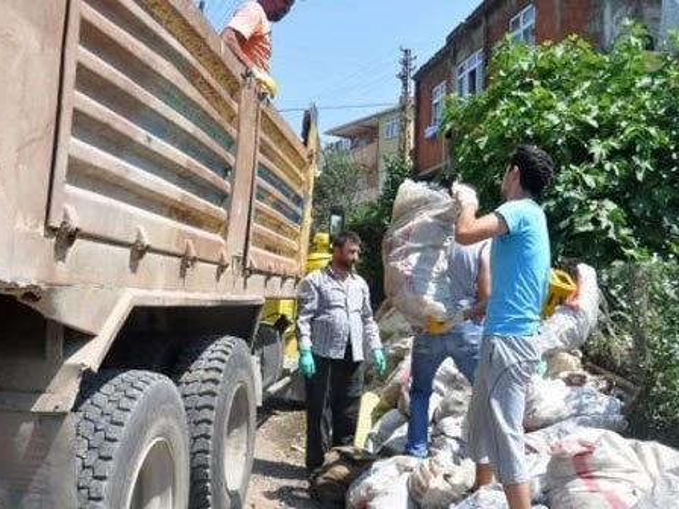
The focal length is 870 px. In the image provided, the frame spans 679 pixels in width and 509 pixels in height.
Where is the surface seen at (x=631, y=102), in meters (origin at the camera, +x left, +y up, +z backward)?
(-2.59, 1.35, -7.74)

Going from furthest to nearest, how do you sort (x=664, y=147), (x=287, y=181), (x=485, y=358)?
(x=664, y=147) > (x=287, y=181) > (x=485, y=358)

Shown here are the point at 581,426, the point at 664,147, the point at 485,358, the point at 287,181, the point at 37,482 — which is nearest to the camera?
the point at 37,482

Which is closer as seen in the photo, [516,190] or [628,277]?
[516,190]

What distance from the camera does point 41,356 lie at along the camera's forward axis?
92.0 inches

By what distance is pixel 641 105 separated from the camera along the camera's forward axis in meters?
7.63

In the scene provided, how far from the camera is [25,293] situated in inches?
84.3

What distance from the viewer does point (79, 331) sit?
94.3 inches

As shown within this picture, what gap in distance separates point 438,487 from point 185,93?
2.12 meters

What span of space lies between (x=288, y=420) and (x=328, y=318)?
2346mm

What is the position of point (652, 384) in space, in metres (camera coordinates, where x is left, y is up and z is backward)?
(-1.89, -0.78, -5.28)

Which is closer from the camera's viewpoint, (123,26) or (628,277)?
(123,26)

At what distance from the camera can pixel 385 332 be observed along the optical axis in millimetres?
8824

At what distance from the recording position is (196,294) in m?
3.58

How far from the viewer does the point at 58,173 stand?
2.30 meters

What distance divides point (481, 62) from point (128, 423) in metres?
17.0

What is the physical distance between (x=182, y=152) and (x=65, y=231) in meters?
1.09

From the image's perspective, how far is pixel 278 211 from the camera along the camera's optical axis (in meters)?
5.66

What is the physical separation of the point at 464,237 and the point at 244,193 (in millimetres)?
1311

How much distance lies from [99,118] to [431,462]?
2465mm

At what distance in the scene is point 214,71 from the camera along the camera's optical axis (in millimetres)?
3695

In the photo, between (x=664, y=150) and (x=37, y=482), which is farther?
(x=664, y=150)

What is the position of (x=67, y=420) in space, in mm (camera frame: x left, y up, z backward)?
(747, -456, -2362)
